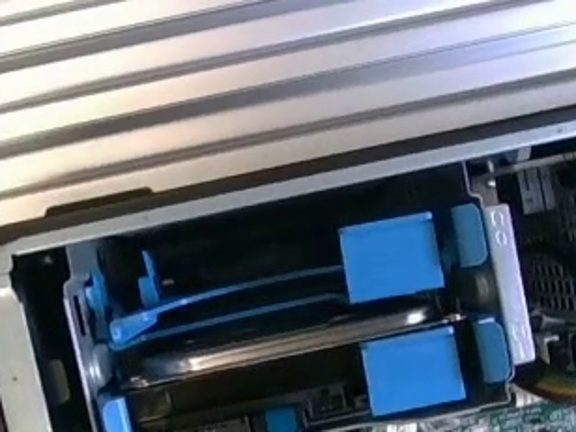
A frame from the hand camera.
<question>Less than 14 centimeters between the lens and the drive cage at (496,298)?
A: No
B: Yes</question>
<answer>A</answer>
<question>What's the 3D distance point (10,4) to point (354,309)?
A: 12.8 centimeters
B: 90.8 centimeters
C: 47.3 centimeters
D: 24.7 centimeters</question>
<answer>D</answer>
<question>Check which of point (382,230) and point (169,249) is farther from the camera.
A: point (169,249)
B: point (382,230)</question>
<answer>A</answer>
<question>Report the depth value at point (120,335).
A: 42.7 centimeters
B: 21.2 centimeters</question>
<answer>B</answer>
